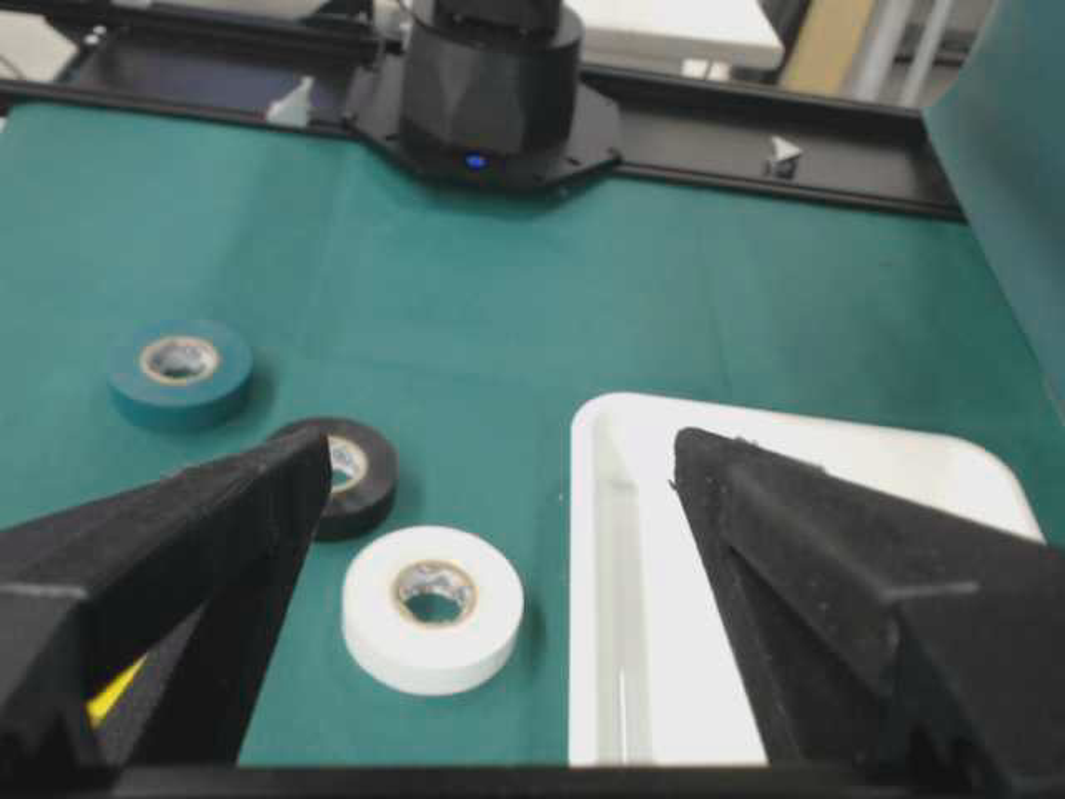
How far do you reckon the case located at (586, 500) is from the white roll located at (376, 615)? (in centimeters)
10.5 centimeters

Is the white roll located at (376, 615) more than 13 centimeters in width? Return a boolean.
false

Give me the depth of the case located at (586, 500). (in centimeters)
47.9 centimeters

